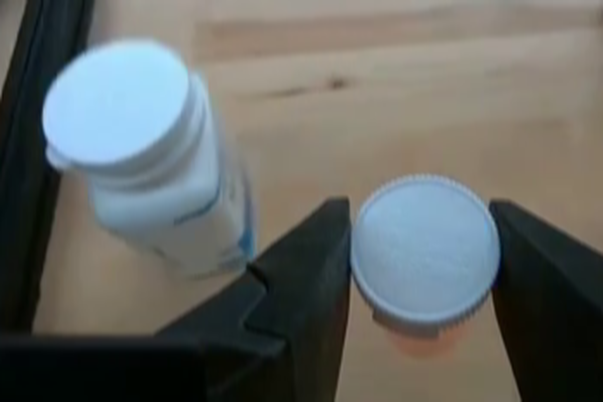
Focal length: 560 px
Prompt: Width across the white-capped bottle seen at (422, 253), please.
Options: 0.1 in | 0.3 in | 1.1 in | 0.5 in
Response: 1.1 in

